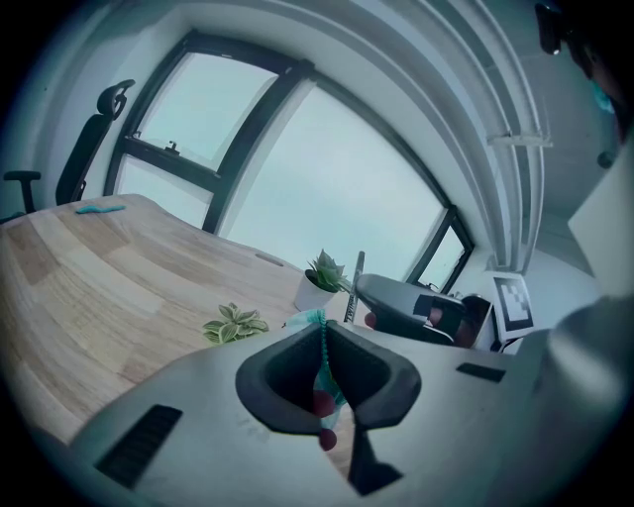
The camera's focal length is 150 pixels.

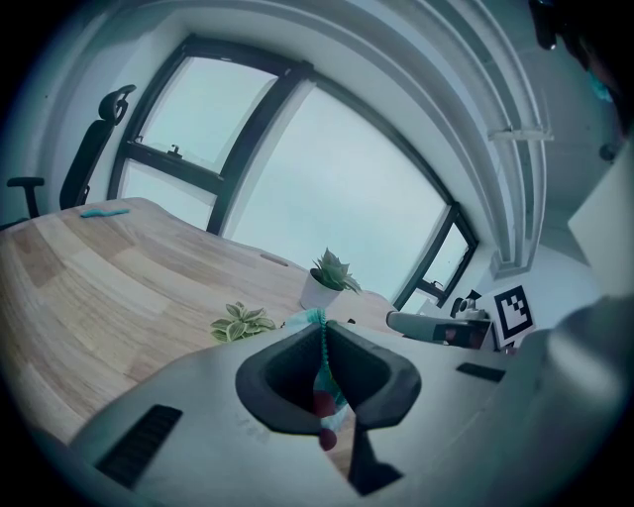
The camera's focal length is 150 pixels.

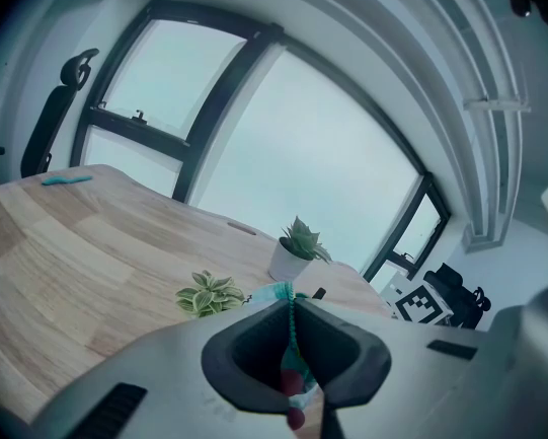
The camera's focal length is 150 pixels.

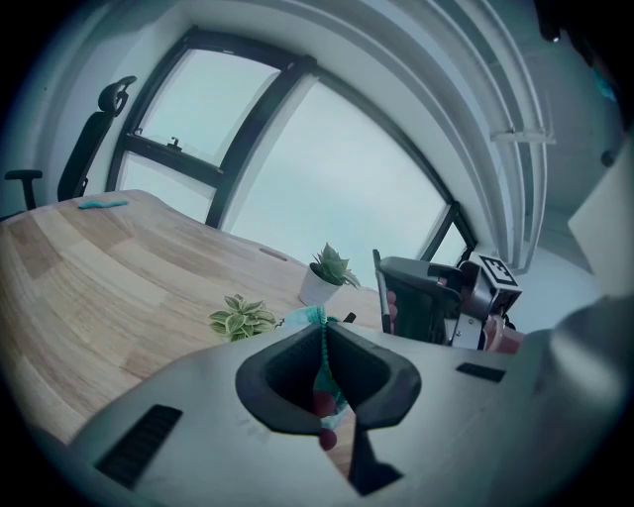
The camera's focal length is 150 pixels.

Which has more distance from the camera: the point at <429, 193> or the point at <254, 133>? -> point at <429, 193>
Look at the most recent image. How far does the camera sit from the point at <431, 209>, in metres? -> 1.165
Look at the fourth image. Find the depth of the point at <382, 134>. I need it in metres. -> 0.834
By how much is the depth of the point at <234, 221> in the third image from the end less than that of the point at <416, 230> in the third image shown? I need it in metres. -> 0.439
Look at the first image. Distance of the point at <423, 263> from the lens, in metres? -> 1.276
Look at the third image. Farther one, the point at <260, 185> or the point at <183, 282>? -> point at <260, 185>
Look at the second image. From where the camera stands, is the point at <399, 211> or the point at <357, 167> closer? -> point at <357, 167>
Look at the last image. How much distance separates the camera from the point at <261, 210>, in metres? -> 0.858
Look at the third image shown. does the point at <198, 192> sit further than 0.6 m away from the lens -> Yes.
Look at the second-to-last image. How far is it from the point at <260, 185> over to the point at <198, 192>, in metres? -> 0.382
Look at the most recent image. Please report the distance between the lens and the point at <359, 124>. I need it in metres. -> 0.783
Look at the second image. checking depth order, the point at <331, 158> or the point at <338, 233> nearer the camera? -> point at <331, 158>
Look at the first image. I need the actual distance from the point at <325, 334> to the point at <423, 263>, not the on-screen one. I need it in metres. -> 1.543
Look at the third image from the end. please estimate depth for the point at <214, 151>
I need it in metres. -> 0.656
